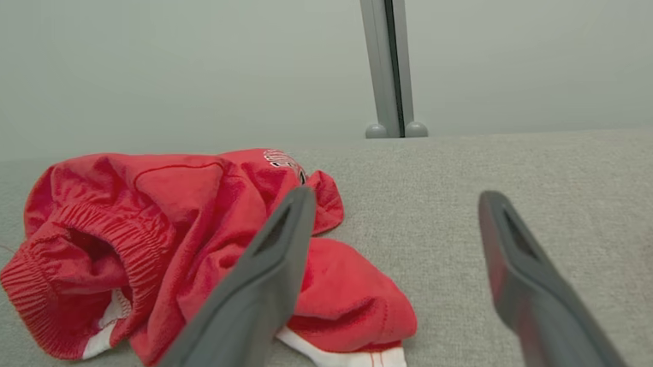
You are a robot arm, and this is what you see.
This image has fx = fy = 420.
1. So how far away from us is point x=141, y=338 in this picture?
Close to 0.239 meters.
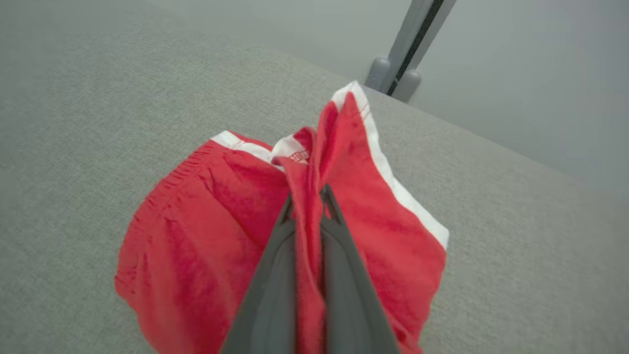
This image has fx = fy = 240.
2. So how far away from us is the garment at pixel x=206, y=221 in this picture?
Close to 0.120 meters.
